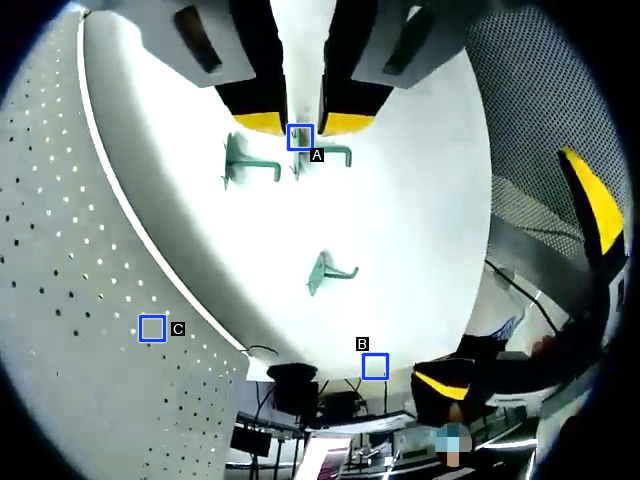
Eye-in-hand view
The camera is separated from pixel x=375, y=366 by 0.34m.
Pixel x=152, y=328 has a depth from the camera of 0.18m.
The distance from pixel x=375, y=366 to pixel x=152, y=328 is 0.38m.
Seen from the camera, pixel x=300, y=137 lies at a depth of 0.14m.
